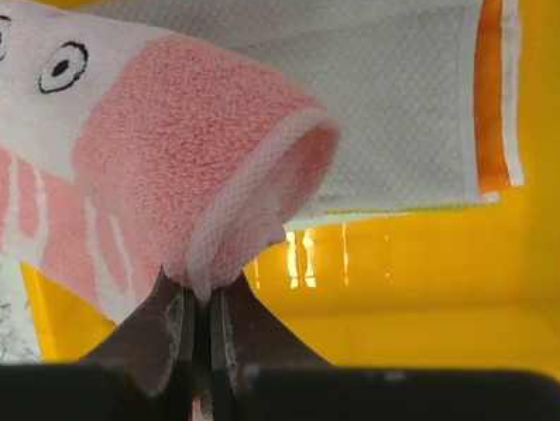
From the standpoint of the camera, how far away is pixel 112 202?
13.6 centimetres

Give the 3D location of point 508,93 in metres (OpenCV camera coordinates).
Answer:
(0.113, -0.058, 0.287)

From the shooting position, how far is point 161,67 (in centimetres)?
13.6

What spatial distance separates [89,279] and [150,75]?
3.23 inches

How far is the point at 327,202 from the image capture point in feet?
0.965

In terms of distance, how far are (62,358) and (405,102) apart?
24.3cm

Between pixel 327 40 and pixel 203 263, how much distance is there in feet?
0.552

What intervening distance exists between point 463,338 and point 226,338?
0.977ft

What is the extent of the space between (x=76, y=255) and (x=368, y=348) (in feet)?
0.719

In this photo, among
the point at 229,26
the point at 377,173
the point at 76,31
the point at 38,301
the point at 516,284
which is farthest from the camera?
the point at 516,284

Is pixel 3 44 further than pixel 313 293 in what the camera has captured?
No

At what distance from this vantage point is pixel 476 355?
1.126 feet

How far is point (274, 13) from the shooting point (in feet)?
0.810

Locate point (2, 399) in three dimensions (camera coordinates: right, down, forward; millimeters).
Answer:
(-17, 11, 32)

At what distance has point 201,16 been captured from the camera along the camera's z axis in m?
0.246

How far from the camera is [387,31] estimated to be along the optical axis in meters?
0.251

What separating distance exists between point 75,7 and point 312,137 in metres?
0.184

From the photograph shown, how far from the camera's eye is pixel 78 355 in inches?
13.22

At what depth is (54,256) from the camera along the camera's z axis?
194 millimetres

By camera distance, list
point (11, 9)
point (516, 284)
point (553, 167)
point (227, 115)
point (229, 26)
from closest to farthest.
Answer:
point (227, 115)
point (11, 9)
point (229, 26)
point (553, 167)
point (516, 284)

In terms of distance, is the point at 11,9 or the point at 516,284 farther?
the point at 516,284

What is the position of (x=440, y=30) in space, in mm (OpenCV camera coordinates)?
(71, -80, 251)
